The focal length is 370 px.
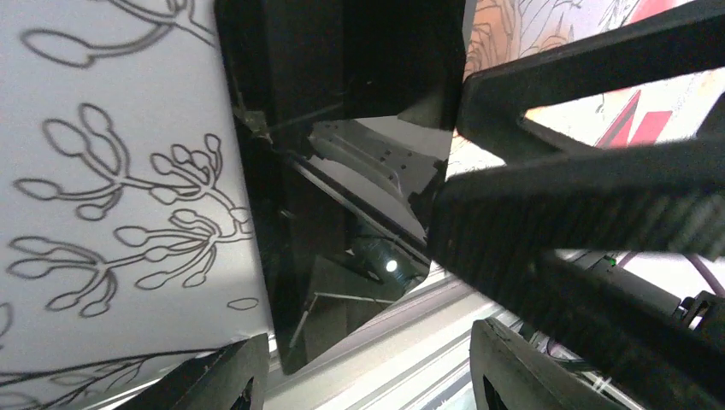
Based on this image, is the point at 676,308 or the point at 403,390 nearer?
the point at 403,390

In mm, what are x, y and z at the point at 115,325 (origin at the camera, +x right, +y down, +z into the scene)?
(-38, 19, 56)

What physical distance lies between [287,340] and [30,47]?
2.78 inches

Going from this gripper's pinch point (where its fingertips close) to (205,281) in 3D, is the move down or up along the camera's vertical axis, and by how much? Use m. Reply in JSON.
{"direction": "up", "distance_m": 0.021}

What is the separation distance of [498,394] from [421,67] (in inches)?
2.72

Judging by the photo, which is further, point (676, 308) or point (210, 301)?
point (676, 308)

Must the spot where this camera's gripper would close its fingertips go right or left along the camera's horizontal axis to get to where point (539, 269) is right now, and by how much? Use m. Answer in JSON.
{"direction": "right", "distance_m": 0.023}

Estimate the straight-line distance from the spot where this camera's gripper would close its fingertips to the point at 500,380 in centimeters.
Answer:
3.3

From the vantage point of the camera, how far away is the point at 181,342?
0.066 metres

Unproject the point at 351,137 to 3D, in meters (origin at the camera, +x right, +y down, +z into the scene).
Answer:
(-0.002, -0.012, 0.069)

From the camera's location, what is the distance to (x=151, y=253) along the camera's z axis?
54 millimetres

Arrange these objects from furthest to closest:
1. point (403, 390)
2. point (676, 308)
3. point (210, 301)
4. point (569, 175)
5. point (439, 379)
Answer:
1. point (676, 308)
2. point (439, 379)
3. point (403, 390)
4. point (210, 301)
5. point (569, 175)

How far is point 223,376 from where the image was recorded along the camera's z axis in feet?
0.224

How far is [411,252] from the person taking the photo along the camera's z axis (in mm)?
105

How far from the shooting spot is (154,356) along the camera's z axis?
63mm

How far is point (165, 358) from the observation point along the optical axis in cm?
6.5

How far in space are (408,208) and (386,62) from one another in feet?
0.126

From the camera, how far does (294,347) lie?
0.293ft

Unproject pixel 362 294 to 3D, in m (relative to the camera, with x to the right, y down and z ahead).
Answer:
(0.000, 0.024, 0.099)

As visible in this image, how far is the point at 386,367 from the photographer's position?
5.47 inches

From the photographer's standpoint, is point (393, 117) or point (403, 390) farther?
point (403, 390)

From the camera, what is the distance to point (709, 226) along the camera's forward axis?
37 millimetres

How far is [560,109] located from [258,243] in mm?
116

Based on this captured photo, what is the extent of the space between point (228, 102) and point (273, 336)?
56mm

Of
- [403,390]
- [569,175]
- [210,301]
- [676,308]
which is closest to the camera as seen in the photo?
[569,175]

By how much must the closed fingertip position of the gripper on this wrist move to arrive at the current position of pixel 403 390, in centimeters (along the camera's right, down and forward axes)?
(1.5, 4.6, 6.4)
